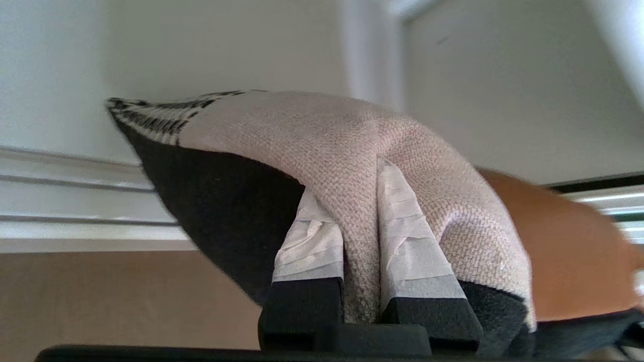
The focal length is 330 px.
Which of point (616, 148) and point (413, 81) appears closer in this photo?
point (616, 148)

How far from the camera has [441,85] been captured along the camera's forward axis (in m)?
0.74

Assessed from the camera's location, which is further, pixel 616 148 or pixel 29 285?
pixel 616 148

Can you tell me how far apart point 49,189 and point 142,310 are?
0.18m

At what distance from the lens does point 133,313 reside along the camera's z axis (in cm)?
39.2

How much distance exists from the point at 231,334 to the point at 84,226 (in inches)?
9.41

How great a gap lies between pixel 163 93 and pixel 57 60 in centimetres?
12.1

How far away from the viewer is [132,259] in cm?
40.2

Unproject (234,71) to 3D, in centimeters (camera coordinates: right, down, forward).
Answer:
(-14.5, -18.4, 53.0)

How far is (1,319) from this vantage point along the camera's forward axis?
1.046 feet

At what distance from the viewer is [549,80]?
542 millimetres

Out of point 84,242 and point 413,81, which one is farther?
point 413,81

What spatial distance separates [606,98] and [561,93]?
0.204ft

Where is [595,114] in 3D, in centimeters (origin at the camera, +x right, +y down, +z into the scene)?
(41.5, -10.7, 49.6)

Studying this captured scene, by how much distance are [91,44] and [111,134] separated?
4.73 inches

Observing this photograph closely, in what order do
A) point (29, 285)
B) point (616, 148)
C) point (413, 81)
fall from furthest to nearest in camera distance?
point (413, 81) → point (616, 148) → point (29, 285)

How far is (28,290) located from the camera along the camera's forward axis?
0.33 metres

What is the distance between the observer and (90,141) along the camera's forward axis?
39.7cm

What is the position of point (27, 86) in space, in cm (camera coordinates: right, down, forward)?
(-33.2, -11.0, 36.3)

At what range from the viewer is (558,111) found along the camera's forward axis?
53.8 cm

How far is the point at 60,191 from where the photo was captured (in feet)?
1.21

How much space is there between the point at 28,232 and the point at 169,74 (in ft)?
0.87

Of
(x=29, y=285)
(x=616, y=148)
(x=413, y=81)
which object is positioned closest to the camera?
(x=29, y=285)
